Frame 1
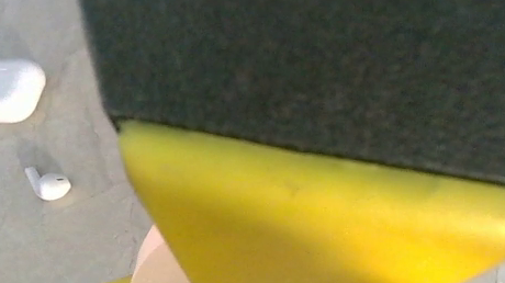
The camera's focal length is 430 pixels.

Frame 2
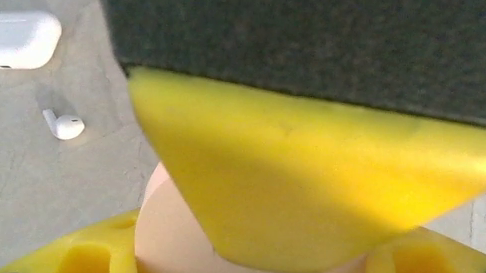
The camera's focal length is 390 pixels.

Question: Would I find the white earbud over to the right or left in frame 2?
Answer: left

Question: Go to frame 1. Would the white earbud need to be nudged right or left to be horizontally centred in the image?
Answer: right

